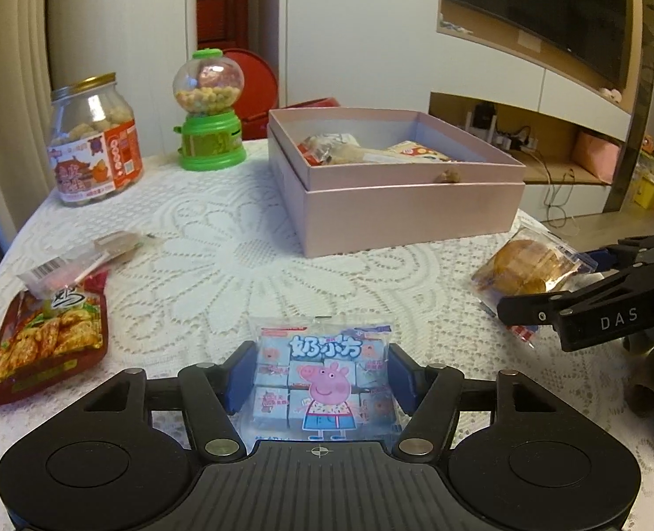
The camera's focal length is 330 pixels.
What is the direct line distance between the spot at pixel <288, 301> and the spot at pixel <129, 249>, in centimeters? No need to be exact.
13 cm.
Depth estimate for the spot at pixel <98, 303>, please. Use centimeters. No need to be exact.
17 cm.
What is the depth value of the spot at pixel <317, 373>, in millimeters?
133 mm.
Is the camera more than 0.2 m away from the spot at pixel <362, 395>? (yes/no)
No.
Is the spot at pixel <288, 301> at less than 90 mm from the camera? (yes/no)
No.
